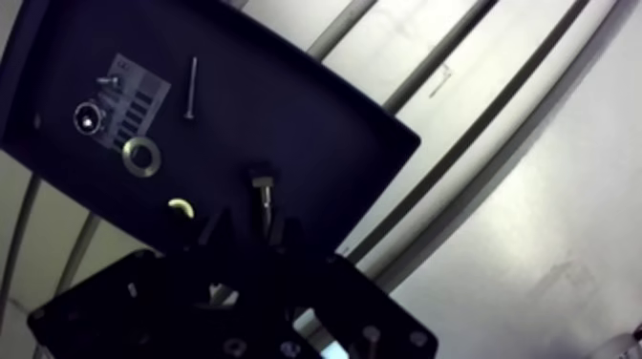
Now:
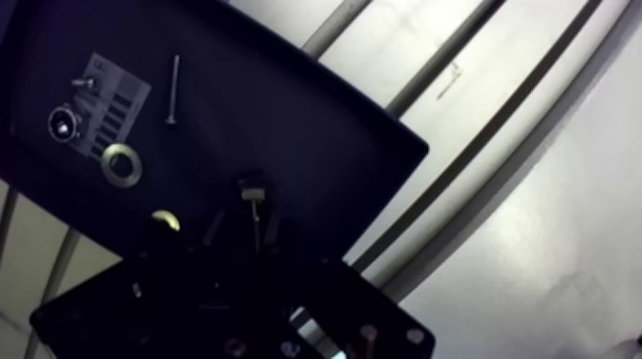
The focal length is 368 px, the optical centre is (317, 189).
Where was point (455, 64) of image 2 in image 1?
[446, 65]
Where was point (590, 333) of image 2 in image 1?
[584, 324]
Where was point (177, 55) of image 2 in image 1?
[194, 57]
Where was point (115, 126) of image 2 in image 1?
[136, 121]
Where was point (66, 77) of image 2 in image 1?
[91, 76]
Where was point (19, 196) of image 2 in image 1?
[42, 182]
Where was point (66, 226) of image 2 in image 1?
[87, 211]
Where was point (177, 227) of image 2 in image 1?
[191, 215]
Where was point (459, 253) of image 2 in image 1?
[451, 240]
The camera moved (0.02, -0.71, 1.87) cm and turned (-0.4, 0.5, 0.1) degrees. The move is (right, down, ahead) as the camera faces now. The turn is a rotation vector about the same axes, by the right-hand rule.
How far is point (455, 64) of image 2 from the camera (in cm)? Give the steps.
Match in image 1: (446, 65)
Lens distortion: too large to triangulate
Depth ≈ 16.8 cm
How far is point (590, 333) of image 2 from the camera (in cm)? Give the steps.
Match in image 1: (584, 324)
Lens distortion: too large to triangulate
Depth ≈ 27.1 cm
